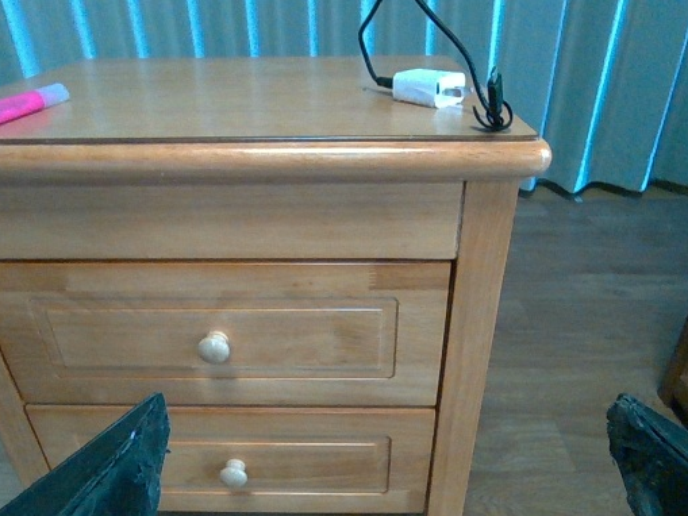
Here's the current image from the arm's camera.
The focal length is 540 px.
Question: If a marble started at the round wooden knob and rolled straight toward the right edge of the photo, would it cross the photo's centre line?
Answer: yes

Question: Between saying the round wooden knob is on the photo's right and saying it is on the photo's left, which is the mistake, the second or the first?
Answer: the first

